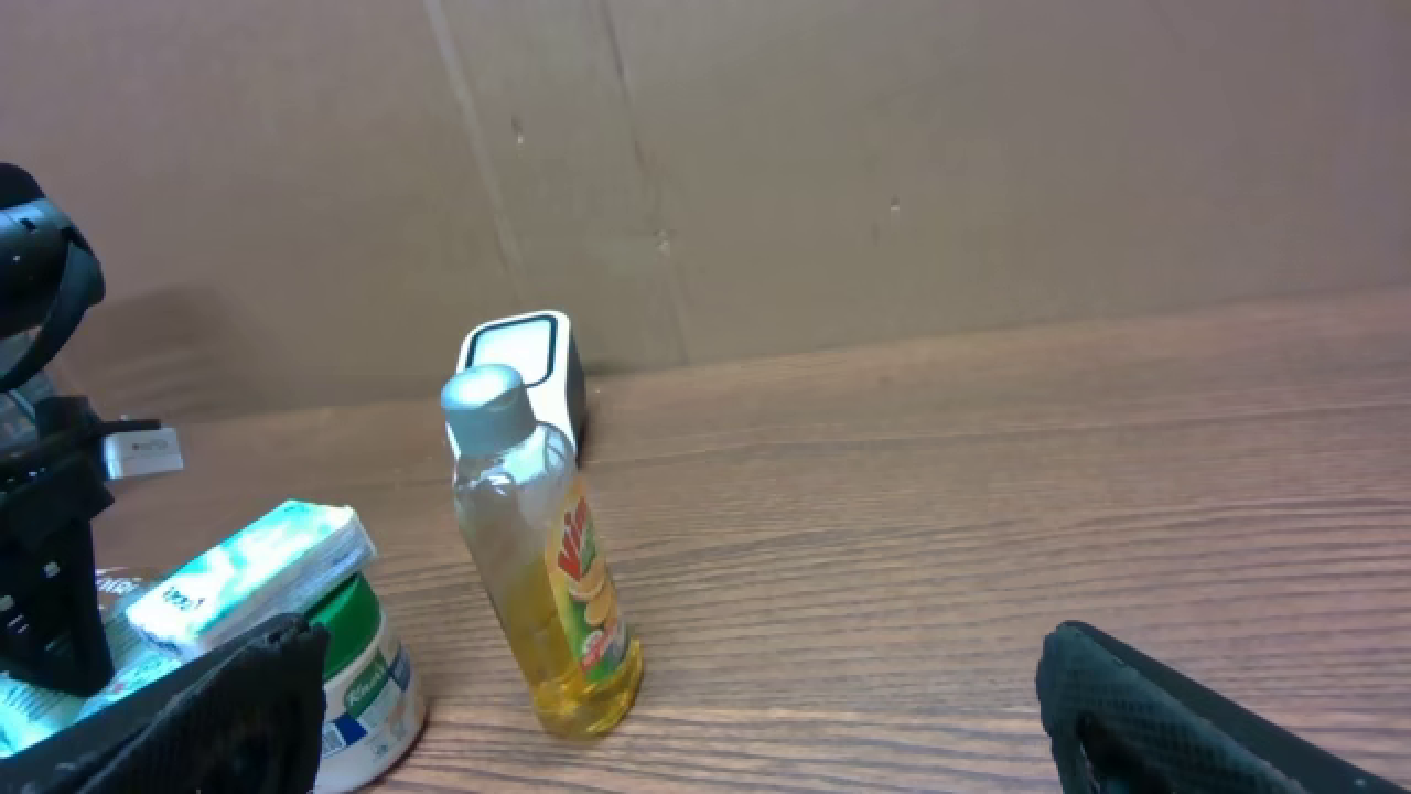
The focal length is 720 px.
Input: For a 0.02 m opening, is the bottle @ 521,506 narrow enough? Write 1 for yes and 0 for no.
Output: 0
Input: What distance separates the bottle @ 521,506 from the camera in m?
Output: It's roughly 0.262 m from the lens.
